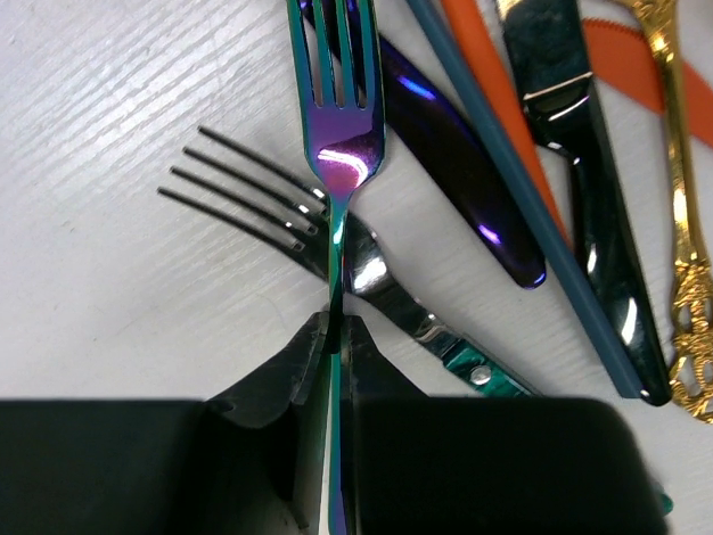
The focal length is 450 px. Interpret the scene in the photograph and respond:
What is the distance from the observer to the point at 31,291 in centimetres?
14.8

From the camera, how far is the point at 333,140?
120 mm

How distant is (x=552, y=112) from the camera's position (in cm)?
11.8

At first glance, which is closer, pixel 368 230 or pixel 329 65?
pixel 329 65

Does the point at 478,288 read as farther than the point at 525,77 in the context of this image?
Yes

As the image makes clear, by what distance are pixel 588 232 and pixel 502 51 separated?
0.186 ft

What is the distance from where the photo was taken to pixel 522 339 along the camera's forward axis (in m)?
0.148

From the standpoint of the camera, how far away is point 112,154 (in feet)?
0.425

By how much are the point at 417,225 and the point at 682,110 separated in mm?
76

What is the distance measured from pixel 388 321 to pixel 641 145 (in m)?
0.089

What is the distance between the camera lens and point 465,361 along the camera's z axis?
14.9 centimetres

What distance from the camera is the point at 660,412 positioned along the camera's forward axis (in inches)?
6.22

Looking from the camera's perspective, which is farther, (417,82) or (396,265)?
(396,265)

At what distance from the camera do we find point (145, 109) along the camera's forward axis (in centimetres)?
12.5

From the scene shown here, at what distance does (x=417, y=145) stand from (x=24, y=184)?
0.119 metres

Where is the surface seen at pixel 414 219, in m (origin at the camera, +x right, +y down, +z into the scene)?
(0.017, -0.014, 0.134)

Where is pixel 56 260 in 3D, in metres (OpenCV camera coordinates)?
(-0.098, -0.002, 0.143)

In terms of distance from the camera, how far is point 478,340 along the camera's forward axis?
0.490ft

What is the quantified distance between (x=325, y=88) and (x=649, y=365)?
0.441ft

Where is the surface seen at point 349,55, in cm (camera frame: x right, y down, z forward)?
(-0.2, -5.4, 11.4)

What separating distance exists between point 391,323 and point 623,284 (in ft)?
0.239
